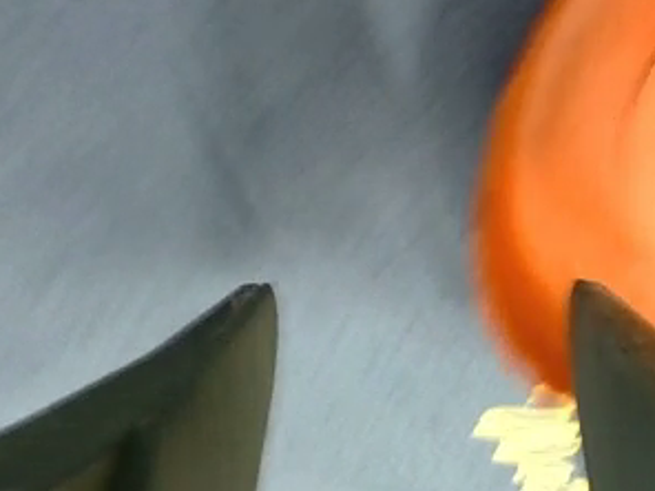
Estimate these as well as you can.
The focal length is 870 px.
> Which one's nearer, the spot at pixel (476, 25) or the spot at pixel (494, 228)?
spot at pixel (476, 25)
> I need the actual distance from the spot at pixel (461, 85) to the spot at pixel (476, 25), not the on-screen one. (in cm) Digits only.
1.2
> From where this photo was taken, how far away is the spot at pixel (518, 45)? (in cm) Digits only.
14.7
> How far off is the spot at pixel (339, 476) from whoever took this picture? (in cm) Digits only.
23.4
